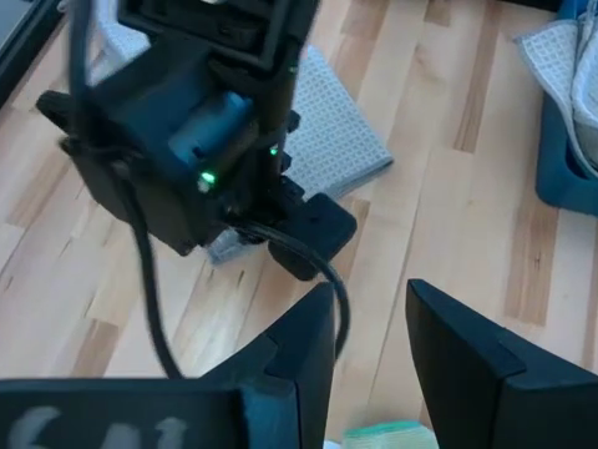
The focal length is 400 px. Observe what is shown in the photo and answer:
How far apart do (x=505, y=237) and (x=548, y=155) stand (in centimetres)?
8.7

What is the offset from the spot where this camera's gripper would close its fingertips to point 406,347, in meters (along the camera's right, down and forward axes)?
(0.074, 0.085, 0.231)

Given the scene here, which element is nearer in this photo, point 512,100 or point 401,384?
point 401,384

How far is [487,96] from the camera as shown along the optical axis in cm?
41.9

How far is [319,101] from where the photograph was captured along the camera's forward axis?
0.417m

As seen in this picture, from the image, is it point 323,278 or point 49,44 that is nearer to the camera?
point 323,278

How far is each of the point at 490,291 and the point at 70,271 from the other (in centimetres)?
38.3

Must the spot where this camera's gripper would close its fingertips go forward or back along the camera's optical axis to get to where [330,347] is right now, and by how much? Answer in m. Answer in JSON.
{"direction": "back", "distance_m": 0.019}

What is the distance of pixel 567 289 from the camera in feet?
1.129

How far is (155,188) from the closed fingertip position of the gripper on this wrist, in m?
0.108

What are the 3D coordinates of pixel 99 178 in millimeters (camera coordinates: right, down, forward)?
(-87, -20, 183)

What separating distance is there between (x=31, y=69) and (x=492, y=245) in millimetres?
524

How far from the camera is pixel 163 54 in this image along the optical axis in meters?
0.169

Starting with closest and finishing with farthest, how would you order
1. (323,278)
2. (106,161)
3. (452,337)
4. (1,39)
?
1. (452,337)
2. (106,161)
3. (323,278)
4. (1,39)

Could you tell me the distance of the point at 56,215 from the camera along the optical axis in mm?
405

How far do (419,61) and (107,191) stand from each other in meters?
0.374

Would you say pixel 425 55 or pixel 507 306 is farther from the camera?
pixel 425 55

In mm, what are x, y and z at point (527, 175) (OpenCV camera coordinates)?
(229, -49, 385)

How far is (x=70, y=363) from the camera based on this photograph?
35.6 centimetres

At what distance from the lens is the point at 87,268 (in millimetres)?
385

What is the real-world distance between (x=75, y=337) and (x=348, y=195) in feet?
0.900

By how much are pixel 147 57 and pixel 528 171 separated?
36.5cm

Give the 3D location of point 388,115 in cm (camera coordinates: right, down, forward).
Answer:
(9.4, -11.5, 42.0)

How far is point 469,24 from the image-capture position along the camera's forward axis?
17.87 inches

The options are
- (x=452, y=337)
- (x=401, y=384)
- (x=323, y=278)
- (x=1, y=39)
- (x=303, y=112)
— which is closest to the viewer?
(x=452, y=337)

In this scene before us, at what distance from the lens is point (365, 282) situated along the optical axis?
36.1 cm

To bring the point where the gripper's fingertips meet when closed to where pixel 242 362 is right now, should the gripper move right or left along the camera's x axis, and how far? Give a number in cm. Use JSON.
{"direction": "left", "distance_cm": 2.8}
